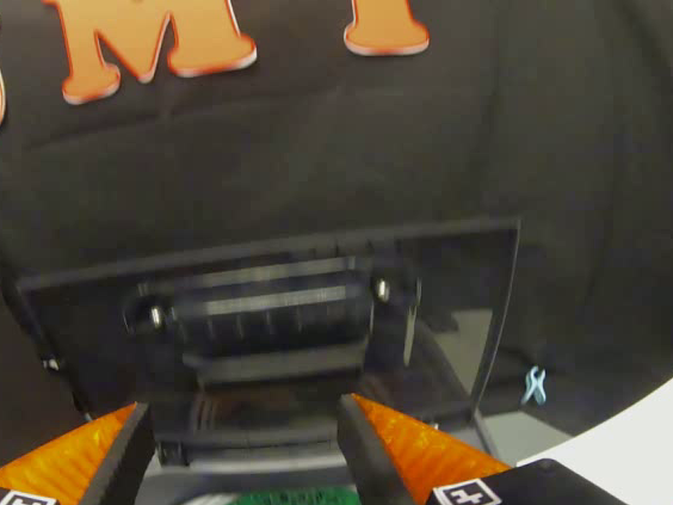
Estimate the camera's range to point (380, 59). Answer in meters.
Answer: 0.629 m
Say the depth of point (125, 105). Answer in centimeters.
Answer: 62.1 cm
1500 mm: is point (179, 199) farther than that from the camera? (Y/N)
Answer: N
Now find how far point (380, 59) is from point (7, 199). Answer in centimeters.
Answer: 90.3 cm
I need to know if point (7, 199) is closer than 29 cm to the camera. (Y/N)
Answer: N
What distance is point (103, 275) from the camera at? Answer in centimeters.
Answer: 23.5 cm
